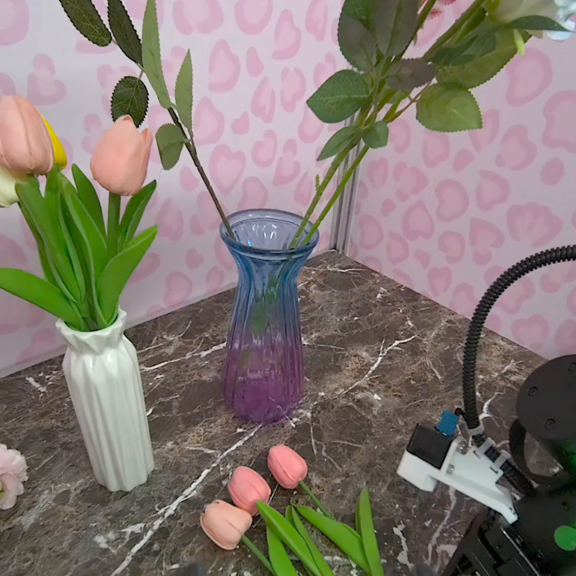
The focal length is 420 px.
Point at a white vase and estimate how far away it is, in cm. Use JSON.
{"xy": [101, 366], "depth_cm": 35.1}
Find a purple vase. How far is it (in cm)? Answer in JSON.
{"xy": [264, 358], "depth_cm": 47.4}
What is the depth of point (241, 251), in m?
0.400
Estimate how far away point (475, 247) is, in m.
0.785
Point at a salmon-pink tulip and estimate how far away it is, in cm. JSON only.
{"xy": [17, 133], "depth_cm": 26.2}
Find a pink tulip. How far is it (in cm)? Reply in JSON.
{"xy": [122, 152], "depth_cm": 26.4}
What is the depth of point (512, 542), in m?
0.273
